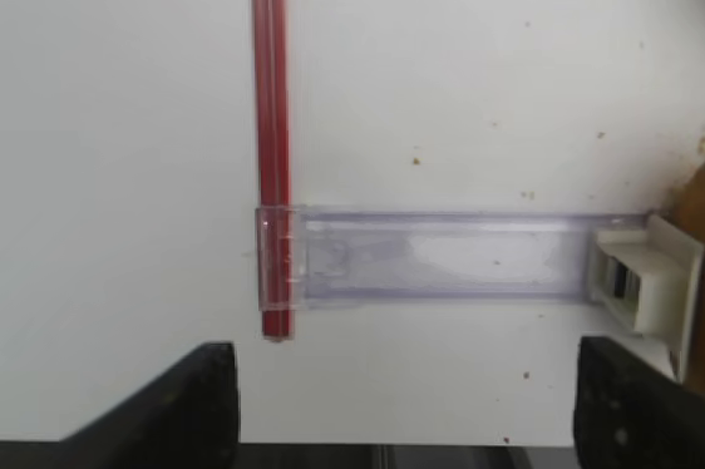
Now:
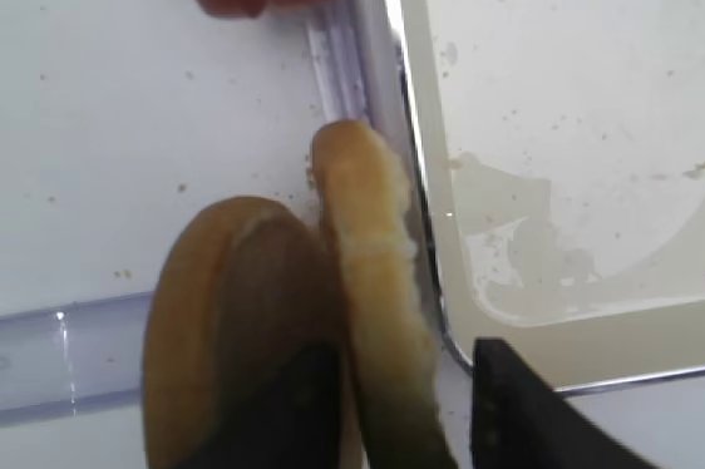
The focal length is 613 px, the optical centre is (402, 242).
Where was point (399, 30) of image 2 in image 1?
out of view
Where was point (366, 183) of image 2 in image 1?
out of view
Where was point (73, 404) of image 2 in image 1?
[448, 294]
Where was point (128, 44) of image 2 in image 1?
[604, 11]
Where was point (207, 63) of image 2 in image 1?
[658, 38]
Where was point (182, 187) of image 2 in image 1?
[600, 133]
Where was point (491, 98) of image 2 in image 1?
out of view
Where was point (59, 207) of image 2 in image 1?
[500, 131]
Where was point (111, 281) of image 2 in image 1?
[516, 199]
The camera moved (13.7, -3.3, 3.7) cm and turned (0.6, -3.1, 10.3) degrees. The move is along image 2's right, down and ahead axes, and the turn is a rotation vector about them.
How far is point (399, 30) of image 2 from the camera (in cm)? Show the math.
Same point in image 1: out of view, so can't triangulate
Estimated depth ≈ 14.7 cm
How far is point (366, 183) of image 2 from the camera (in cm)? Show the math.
Same point in image 1: out of view, so can't triangulate
Estimated depth ≈ 9.9 cm
